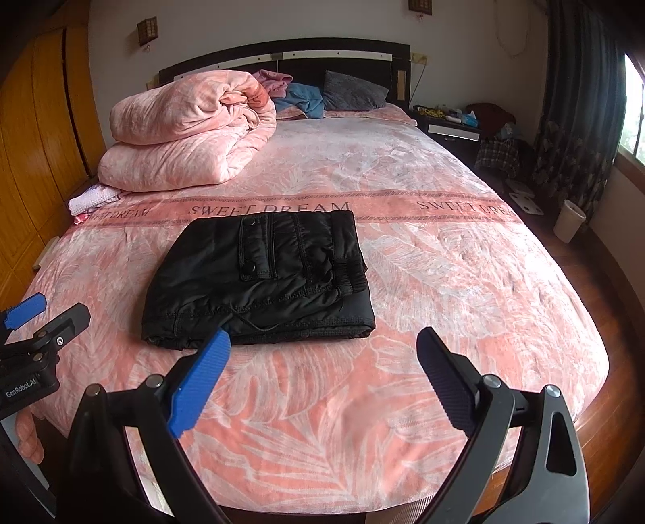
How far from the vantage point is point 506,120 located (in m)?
1.321

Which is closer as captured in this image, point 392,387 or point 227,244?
point 392,387

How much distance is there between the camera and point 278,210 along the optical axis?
1.838 feet

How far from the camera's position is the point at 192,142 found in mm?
621

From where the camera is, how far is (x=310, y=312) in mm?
286

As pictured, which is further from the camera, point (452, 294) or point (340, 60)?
point (340, 60)

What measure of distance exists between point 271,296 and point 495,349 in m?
0.343

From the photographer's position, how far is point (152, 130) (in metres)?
0.568

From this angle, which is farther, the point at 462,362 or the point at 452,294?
the point at 452,294

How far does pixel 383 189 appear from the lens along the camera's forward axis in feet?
2.051

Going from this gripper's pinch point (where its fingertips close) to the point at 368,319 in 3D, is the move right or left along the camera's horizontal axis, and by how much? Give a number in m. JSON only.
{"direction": "right", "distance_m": 0.057}

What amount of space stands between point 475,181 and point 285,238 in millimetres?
743

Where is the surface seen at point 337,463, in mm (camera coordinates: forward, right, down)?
(208, 15, 221)

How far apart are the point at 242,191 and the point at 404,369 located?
589 millimetres

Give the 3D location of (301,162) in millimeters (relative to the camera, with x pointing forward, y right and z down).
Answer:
(771, -74, -339)

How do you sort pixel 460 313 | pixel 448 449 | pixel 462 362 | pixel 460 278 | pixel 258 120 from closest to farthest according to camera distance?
pixel 462 362 → pixel 448 449 → pixel 460 313 → pixel 460 278 → pixel 258 120

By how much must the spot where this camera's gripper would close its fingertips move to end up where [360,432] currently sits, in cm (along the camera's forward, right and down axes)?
(10.8, 4.2, 15.9)

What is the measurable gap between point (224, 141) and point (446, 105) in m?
1.813

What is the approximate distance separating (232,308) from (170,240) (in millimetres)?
338

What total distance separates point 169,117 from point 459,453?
0.982m

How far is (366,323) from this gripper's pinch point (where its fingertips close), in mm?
190

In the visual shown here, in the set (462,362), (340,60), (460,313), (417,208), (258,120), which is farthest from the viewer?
(340,60)

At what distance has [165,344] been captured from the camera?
0.936 ft

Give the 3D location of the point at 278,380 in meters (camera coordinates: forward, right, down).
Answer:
(0.288, -0.058, 0.149)

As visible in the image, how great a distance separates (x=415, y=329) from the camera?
33.8 centimetres

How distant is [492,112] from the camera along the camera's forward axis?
1.348 m

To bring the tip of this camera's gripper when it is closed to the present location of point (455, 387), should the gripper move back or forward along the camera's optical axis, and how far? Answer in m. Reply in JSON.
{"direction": "back", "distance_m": 0.058}
